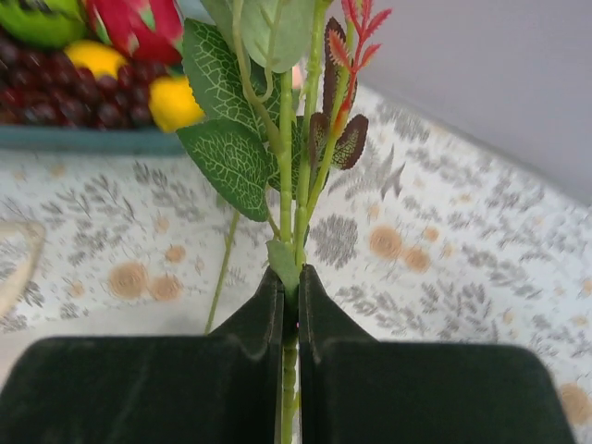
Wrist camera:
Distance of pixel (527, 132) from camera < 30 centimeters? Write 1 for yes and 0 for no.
0

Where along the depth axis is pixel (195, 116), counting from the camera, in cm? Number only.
38.1

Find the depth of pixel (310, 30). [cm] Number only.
10.3

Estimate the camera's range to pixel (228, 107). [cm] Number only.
11.0

